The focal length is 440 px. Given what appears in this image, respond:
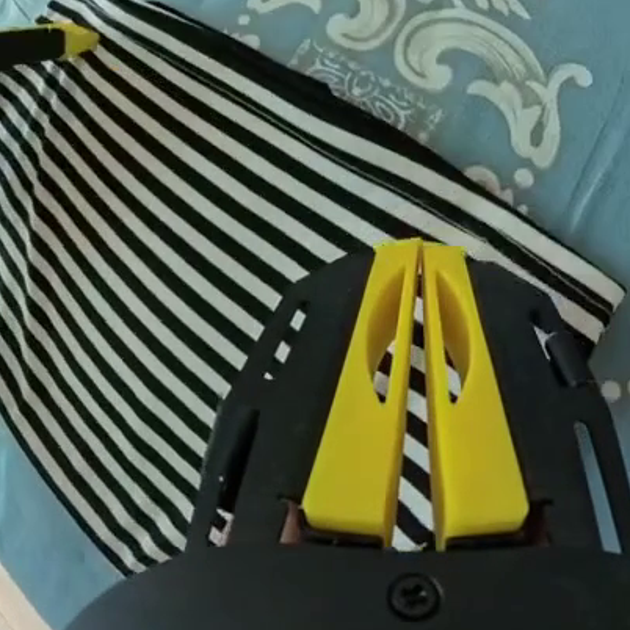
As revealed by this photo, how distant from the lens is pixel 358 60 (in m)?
0.301

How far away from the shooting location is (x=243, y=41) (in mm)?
339

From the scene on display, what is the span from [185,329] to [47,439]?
20.0cm

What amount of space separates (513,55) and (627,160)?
113 millimetres

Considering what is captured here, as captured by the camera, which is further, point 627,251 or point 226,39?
point 226,39

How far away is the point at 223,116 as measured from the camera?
0.330 m

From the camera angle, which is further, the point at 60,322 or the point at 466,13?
the point at 60,322

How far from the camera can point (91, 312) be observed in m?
0.368

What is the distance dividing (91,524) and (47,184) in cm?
32.2

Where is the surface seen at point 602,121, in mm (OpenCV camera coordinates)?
(191, -129, 234)

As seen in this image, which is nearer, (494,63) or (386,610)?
(386,610)

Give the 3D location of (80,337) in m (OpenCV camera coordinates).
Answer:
(-0.208, 0.024, 0.371)

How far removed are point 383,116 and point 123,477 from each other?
0.351 metres

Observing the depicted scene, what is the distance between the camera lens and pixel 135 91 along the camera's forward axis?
36.8cm

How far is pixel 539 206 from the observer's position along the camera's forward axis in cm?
25.1

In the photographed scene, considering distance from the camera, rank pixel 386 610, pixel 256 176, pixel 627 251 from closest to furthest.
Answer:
1. pixel 386 610
2. pixel 627 251
3. pixel 256 176

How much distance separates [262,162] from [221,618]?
30.5 cm

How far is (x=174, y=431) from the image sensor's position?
1.085 ft

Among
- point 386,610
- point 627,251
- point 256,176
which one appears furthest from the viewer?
point 256,176

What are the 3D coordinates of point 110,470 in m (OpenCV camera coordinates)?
(-0.177, 0.133, 0.353)

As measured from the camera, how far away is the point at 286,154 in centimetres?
30.8

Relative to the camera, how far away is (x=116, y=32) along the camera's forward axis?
1.258 feet

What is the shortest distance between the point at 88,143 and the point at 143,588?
1.426 ft
